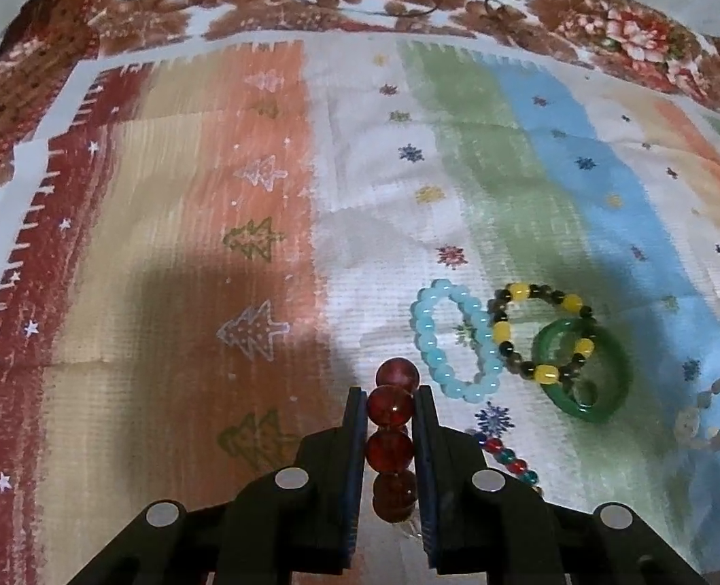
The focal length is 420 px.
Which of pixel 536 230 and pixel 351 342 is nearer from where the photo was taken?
pixel 351 342

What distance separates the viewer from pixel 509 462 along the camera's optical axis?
0.208 metres

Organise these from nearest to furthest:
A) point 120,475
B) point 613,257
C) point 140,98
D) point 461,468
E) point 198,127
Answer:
point 461,468 < point 120,475 < point 613,257 < point 198,127 < point 140,98

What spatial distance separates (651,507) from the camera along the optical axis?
194 mm

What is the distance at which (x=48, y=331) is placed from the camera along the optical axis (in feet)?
0.737

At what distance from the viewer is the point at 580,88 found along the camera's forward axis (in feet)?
1.587

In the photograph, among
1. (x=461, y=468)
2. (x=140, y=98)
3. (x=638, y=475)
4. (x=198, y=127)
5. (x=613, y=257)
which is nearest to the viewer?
(x=461, y=468)

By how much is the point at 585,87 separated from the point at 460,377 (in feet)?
1.657

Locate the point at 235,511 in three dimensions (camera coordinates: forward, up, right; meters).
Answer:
(0.069, -0.041, -0.024)

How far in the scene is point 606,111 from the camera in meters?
0.455

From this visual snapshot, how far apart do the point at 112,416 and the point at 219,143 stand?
236mm

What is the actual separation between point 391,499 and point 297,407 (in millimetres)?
121

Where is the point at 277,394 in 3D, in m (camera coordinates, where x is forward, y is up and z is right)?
(0.222, -0.056, -0.046)

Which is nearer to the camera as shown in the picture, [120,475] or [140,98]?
[120,475]

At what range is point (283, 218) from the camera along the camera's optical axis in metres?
0.291

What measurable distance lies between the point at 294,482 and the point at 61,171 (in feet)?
1.254

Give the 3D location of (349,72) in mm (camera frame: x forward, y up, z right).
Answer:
(416, 243, -14)

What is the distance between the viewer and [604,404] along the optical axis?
0.234 meters

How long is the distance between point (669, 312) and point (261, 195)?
34.5 cm

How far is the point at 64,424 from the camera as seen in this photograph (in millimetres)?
193

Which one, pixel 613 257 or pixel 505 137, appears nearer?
pixel 613 257

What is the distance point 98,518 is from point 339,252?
0.225 m

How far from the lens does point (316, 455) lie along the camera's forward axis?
0.091 meters
